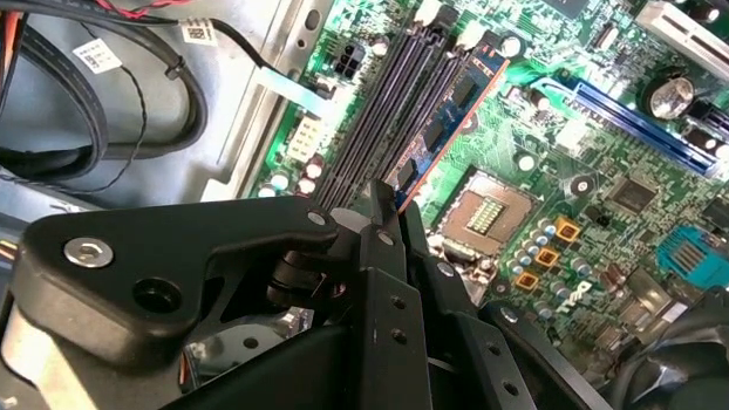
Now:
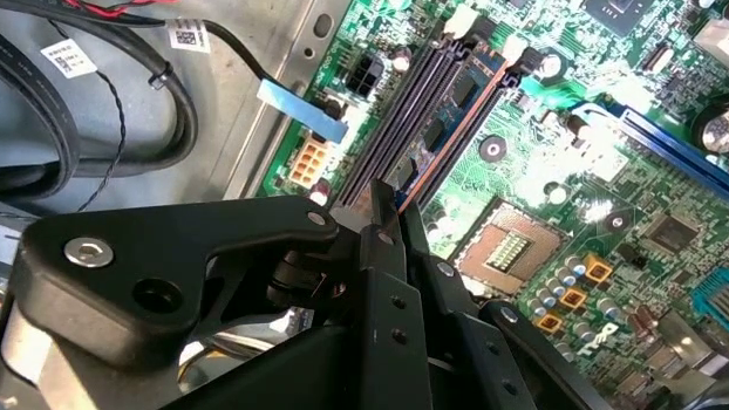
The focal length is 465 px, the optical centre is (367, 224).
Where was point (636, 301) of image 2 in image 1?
[607, 260]
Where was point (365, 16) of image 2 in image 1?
[347, 10]
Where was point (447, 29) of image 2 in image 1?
[416, 18]
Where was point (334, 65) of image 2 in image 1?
[323, 53]
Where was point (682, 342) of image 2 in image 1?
[650, 297]
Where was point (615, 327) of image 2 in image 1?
[589, 285]
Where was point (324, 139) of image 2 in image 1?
[317, 118]
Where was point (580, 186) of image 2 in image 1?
[546, 154]
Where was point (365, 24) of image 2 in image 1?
[347, 16]
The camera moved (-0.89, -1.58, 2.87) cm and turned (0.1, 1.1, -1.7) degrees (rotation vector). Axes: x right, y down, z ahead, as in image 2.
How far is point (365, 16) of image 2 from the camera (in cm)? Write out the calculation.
Match in image 1: (347, 10)
Lens distortion: small
With the camera's turn undone = (347, 10) rotated by (-0.1, -1.1, 1.7) degrees = (344, 10)
Parallax in x = 344 - 365 = -21 px
Pixels from centre = 344 - 367 = -23 px
Depth = (focal length * move right - pixels from centre * move ahead) / parallax = (465 * (-0.89) - (-23) * 2.87) / (-21) = (-413.85 - (-66.01)) / (-21) = -347.84 / (-21) = 16.6 cm
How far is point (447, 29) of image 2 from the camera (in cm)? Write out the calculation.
Match in image 1: (416, 18)
Lens distortion: small
With the camera's turn undone = (416, 18) rotated by (-0.1, -1.1, 1.7) degrees = (413, 21)
Parallax in x = 413 - 447 = -34 px
Pixels from centre = 413 - 367 = 46 px
Depth = (focal length * move right - pixels from centre * move ahead) / parallax = (465 * (-0.89) - 46 * 2.87) / (-34) = (-413.85 - 132.02) / (-34) = -545.87 / (-34) = 16.1 cm
